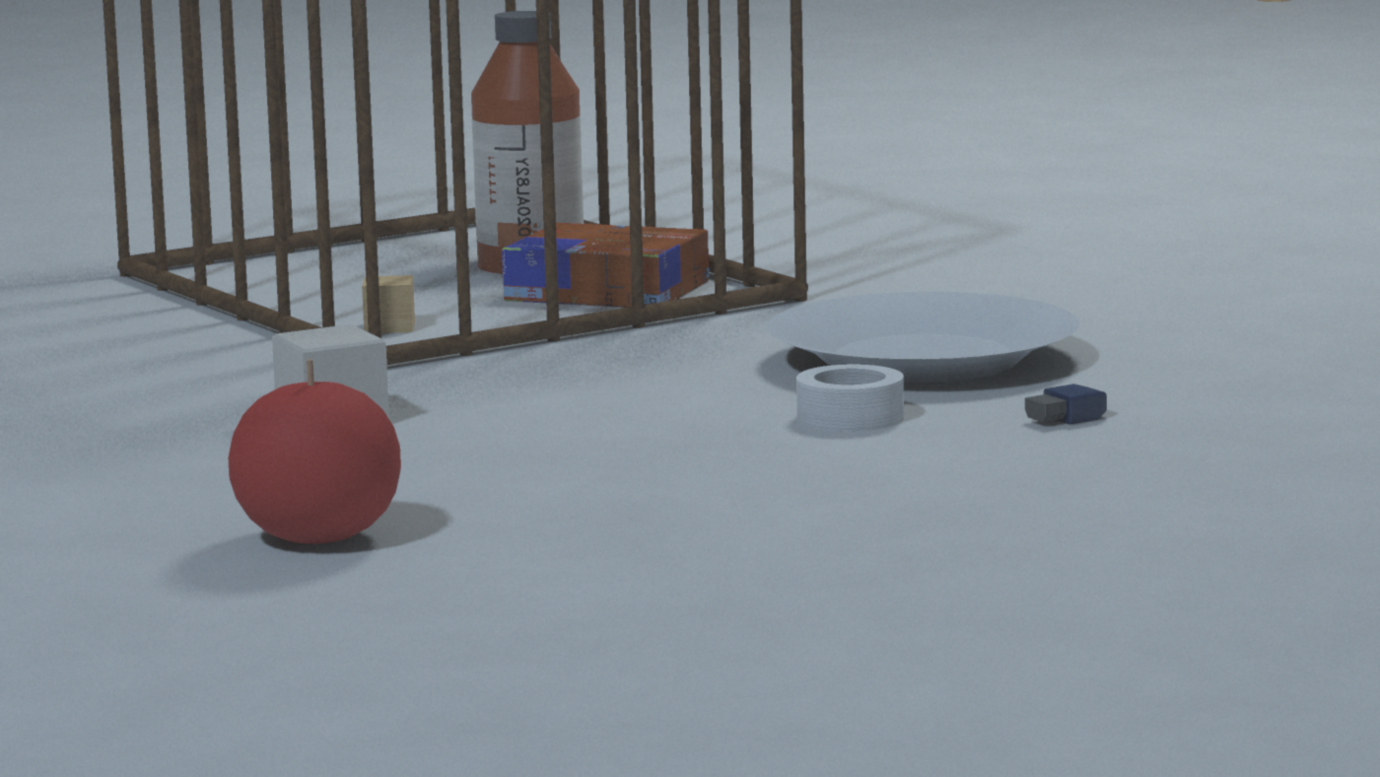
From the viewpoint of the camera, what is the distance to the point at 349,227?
203.7 centimetres

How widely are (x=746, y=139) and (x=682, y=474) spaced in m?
0.391

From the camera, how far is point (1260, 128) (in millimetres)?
2344

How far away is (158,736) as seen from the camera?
1.215m

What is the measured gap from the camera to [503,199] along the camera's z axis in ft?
6.360

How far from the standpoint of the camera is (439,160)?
2.062 meters

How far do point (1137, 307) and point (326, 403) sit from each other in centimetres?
55.3

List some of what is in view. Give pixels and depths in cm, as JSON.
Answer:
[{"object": "plug", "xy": [1067, 404], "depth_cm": 159.5}]

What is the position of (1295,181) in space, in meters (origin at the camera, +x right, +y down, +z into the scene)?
(0.359, -0.122, 2.157)

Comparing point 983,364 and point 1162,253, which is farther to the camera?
point 1162,253

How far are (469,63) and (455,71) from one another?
99.5cm

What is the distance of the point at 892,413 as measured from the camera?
1.602 metres

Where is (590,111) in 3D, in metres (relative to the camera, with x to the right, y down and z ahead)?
(-0.068, -0.188, 2.479)

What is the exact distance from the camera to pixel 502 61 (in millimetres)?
1934

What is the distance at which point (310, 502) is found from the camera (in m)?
1.410

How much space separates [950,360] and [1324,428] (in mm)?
176

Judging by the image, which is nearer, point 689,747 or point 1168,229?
point 689,747

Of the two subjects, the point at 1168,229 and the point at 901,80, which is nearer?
the point at 1168,229
